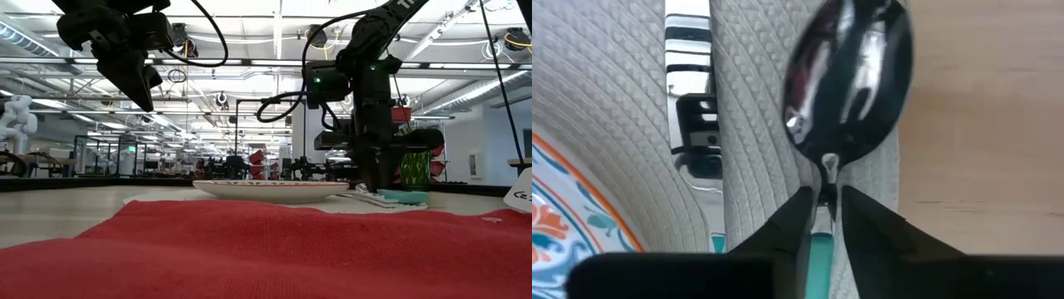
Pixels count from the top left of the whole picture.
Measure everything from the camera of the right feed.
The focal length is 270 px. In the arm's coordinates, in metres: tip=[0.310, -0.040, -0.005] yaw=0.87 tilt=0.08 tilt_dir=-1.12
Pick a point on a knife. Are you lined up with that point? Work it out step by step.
Knife: pixel (688, 83)
Where the gripper would land: (825, 196)
Error right in the picture ~ -0.047 m
Error up in the picture ~ 0.047 m
Picture right, in the arm's axes = (cos(yaw), sin(yaw)) = (cos(0.87), sin(0.87)) = (0.645, 0.764)
Picture up, in the arm's axes = (-sin(yaw), cos(yaw)) = (-0.764, 0.645)
Move = error right * picture right + error up * picture up = -0.047 * (0.645, 0.764) + 0.047 * (-0.764, 0.645) = (-0.066, -0.006) m
Goal = tip + move = (0.310, -0.040) + (-0.066, -0.006) = (0.244, -0.046) m
Length of the move = sqrt((-0.066)**2 + (-0.006)**2) = 0.066 m
Lined up (within 0.02 m)? 0.066 >= 0.02, so no
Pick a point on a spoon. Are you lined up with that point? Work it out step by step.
Spoon: pixel (847, 75)
Where the gripper would land: (825, 196)
Error right in the picture ~ 0.004 m
Error up in the picture ~ 0.051 m
Picture right, in the arm's axes = (cos(yaw), sin(yaw)) = (cos(0.87), sin(0.87)) = (0.645, 0.764)
Picture up, in the arm's axes = (-sin(yaw), cos(yaw)) = (-0.764, 0.645)
Move = error right * picture right + error up * picture up = 0.004 * (0.645, 0.764) + 0.051 * (-0.764, 0.645) = (-0.036, 0.036) m
Goal = tip + move = (0.310, -0.040) + (-0.036, 0.036) = (0.274, -0.004) m
Length of the move = sqrt((-0.036)**2 + 0.036**2) = 0.051 m
Lined up (within 0.02 m)? 0.051 >= 0.02, so no
